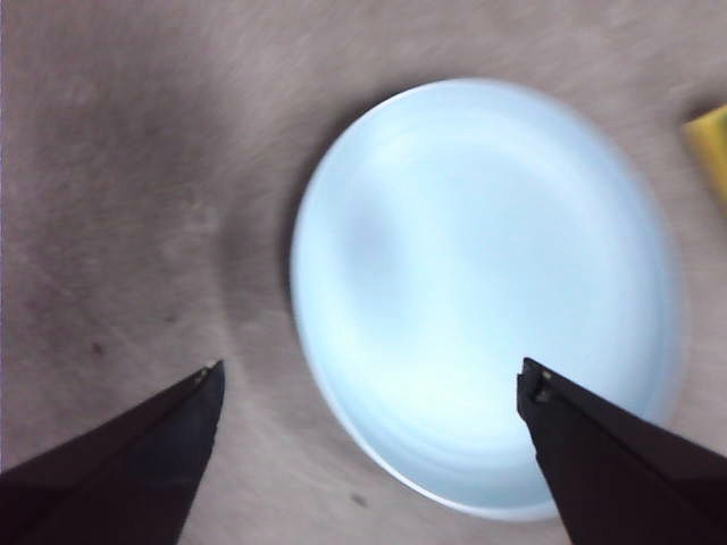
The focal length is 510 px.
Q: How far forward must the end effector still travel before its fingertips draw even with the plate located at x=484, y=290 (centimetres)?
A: Approximately 13.7 cm
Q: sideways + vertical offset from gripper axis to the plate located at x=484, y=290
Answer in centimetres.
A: 5.9 cm right; 3.2 cm down
